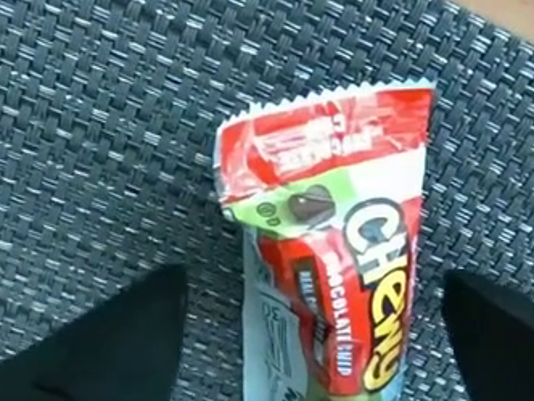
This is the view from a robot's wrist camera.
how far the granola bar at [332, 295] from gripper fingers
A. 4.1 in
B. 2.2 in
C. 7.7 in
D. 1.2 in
D.
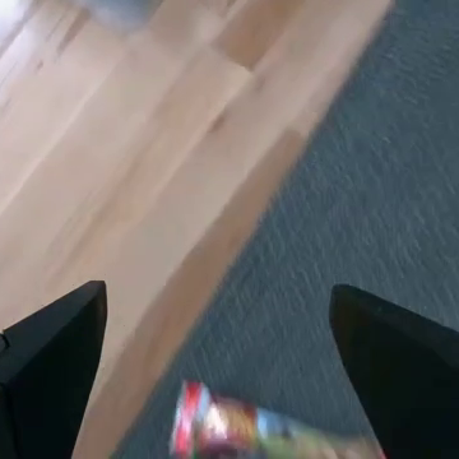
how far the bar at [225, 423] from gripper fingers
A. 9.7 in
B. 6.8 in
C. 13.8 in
B.
